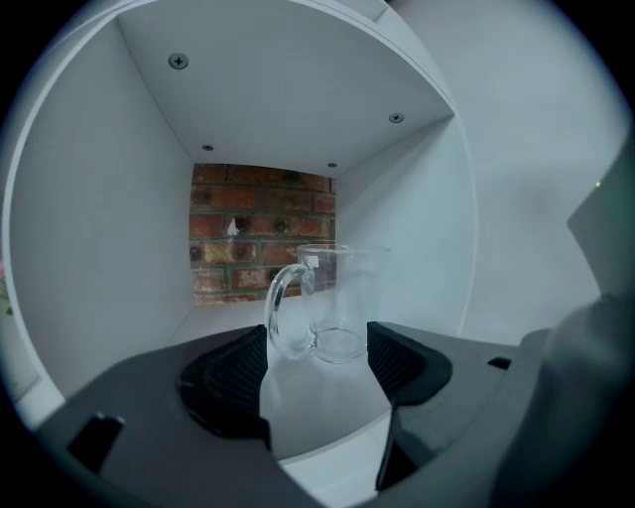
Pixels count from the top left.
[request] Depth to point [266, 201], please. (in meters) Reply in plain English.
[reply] In camera coordinates, point [266, 201] has a depth of 0.310 meters.
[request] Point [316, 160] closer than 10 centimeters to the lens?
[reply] no
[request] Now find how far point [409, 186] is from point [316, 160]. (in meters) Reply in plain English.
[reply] The straight-line distance between point [316, 160] and point [409, 186] is 0.144 meters.
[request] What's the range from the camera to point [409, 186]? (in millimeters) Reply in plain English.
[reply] The range from the camera to point [409, 186] is 144 millimeters.
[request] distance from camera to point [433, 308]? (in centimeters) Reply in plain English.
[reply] Point [433, 308] sits 12.6 centimeters from the camera.
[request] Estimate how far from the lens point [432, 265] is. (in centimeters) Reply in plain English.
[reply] Point [432, 265] sits 12.9 centimeters from the camera.
